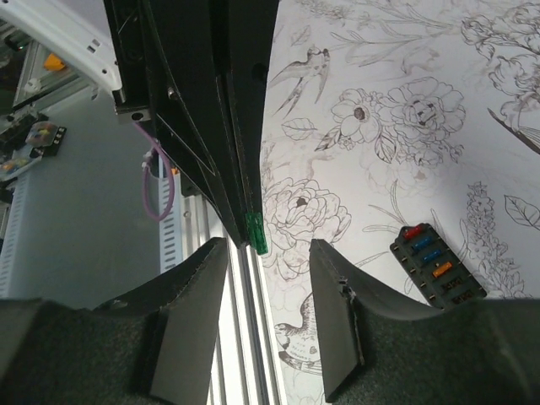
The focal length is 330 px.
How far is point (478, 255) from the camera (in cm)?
35.2
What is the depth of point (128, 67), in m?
0.159
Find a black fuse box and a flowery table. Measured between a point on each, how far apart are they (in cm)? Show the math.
Black fuse box: pixel (434, 263), depth ≈ 33.9 cm
Flowery table: pixel (405, 101), depth ≈ 45.5 cm
Gap across the image ≈ 20.3 cm
Depth gap = 45.5 - 33.9 = 11.6 cm
Straight-line distance = √(gap across the image² + depth gap²) = √(20.3² + 11.6²) = 23.4 cm
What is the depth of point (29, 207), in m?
0.676
